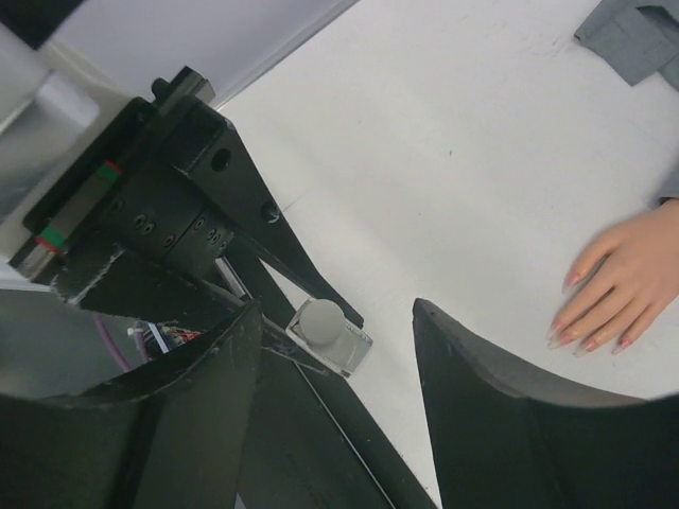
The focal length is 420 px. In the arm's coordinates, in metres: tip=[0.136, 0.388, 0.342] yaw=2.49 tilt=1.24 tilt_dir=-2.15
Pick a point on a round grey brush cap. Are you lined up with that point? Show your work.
Round grey brush cap: at (321, 318)
Spot straight below the gripper: (352, 324)
Gap right in the image: about -0.013 m
Gap up in the image: about 0.002 m
Image right, in the arm's axes = (cos(yaw), sin(yaw)) = (cos(2.49), sin(2.49)) = (-0.795, 0.606)
Image up, in the arm's axes = (-sin(yaw), cos(yaw)) = (-0.606, -0.795)
Move = gap right * image right + gap up * image up = -0.013 * (-0.795, 0.606) + 0.002 * (-0.606, -0.795) = (0.009, -0.009) m
New position = tip + move = (0.136, 0.388) + (0.009, -0.009) = (0.145, 0.379) m
Length of the move = sqrt(0.009^2 + (-0.009)^2) = 0.013 m
Lined up (within 0.02 m)? 0.013 < 0.02, so yes
